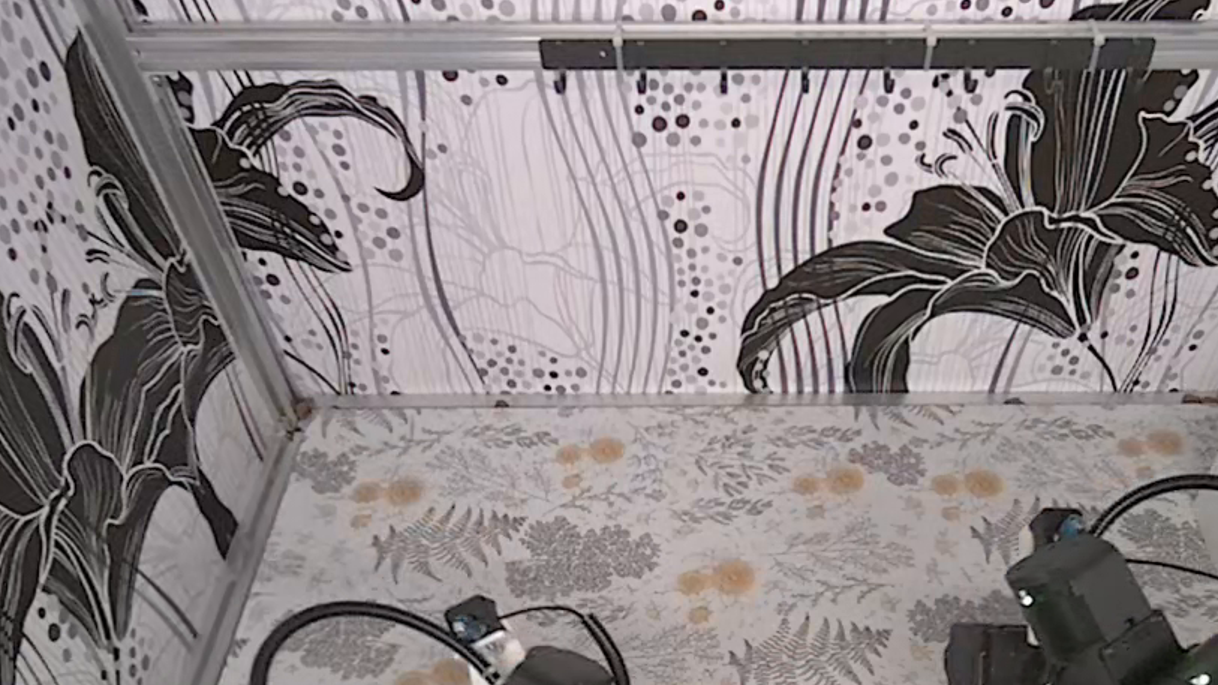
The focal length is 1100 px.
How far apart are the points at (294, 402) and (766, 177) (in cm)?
60.5
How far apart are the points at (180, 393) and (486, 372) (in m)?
0.31
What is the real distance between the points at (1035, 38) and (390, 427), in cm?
77.2
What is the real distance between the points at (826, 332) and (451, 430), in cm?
43.1
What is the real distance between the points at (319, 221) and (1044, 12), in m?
0.71
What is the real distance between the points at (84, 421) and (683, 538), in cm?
53.9
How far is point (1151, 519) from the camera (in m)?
1.13
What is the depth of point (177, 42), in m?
0.94
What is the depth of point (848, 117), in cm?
101.9
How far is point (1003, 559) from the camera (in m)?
1.09
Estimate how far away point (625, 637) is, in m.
1.04
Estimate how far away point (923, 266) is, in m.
1.14
